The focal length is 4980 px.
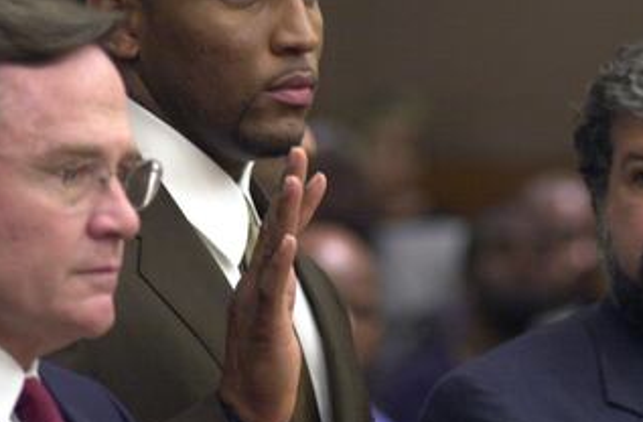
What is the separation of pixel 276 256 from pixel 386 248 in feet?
34.1

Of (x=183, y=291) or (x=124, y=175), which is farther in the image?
(x=183, y=291)

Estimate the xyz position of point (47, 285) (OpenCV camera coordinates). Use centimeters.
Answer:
(-25, 7, 453)

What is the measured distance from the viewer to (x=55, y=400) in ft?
16.0

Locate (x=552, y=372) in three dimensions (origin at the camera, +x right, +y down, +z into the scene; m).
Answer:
(0.30, 0.21, 6.42)

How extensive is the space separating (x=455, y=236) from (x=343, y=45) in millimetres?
3504

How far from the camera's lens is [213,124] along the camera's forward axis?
5.81m

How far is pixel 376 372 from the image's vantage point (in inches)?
484

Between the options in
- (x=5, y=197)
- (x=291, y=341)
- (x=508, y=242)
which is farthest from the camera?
(x=508, y=242)

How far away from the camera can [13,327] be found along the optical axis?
4.57 m

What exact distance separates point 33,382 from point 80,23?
347mm

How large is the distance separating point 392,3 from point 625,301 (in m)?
12.6

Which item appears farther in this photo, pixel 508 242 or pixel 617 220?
pixel 508 242

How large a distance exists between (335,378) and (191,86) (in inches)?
16.7

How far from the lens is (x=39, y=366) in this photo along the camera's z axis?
199 inches

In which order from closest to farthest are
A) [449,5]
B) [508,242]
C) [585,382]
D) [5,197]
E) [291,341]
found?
[5,197]
[291,341]
[585,382]
[508,242]
[449,5]

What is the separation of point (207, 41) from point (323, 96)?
44.4ft

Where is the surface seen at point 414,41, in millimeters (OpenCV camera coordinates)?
(360, -653, 19213)

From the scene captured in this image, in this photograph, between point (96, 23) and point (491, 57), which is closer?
point (96, 23)

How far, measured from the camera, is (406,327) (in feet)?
48.2

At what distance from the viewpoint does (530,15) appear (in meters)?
19.1

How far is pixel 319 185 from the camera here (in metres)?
5.38

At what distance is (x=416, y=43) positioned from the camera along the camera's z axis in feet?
63.1
